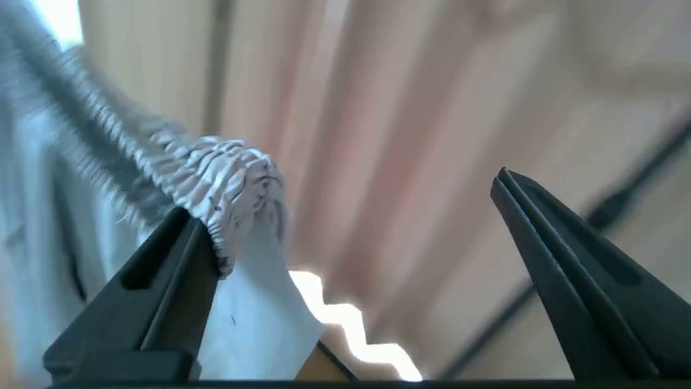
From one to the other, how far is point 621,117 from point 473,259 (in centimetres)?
39.1

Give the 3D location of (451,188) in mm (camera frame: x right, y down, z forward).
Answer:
(232, -15, 746)

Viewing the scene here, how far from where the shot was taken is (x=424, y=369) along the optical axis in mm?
1016

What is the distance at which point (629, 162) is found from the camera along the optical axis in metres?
0.549

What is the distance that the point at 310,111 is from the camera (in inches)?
32.40

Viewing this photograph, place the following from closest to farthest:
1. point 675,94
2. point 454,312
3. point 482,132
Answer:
point 675,94 → point 482,132 → point 454,312

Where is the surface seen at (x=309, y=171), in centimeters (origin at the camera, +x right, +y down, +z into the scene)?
(-8.7, -6.4, 92.3)

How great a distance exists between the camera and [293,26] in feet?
2.444

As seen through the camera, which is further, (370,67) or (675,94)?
(370,67)

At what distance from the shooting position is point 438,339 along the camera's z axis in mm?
957

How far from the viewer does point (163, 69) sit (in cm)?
104.3

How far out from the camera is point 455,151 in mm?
710

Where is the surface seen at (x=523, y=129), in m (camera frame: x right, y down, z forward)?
(0.320, -0.118, 0.618)

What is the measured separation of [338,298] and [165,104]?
831mm

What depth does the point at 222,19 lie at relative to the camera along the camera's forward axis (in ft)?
2.799

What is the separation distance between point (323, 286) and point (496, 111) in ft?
2.373

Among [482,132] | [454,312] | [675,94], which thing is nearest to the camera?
[675,94]

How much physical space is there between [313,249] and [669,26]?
88.4 cm

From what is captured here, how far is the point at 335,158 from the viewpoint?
0.856m

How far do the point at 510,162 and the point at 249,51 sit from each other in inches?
25.00

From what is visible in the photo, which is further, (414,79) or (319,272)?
(319,272)

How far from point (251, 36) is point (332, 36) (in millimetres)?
216
